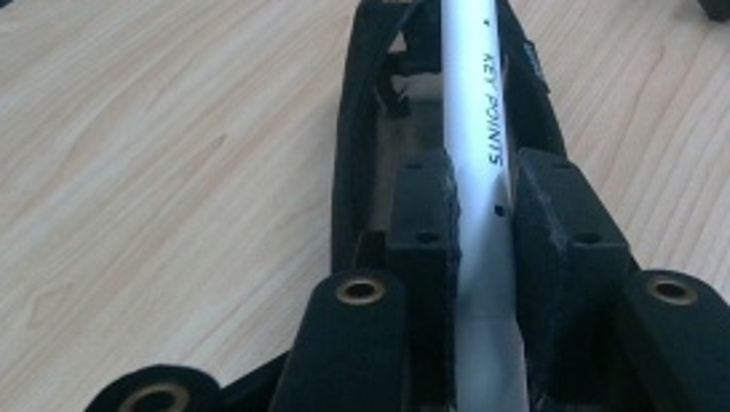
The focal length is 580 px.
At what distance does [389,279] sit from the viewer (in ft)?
0.25

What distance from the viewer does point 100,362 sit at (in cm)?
23.5

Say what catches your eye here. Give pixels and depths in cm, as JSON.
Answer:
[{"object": "white tube", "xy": [469, 33], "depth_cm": 13.3}, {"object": "long black case", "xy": [362, 129], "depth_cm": 19.3}]

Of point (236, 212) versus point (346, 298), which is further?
point (236, 212)

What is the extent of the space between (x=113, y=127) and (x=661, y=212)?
0.858 ft

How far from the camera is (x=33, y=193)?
285 millimetres

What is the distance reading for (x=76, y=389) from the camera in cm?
23.0

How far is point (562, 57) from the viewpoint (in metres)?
0.29

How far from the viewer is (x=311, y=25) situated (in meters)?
0.32

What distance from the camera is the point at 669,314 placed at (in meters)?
0.07

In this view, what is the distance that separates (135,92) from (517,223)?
0.27 metres

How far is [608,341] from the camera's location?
7.6 centimetres

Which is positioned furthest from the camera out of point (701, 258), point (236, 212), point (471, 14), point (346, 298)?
point (236, 212)

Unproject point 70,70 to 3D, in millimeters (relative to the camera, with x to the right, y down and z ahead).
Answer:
(-158, -74, 329)

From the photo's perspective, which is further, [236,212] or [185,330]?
[236,212]

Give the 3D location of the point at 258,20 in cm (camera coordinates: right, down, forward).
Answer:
(-6.0, -10.5, 33.3)

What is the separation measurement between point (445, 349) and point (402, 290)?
0.01 m

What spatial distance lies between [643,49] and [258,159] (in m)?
0.20
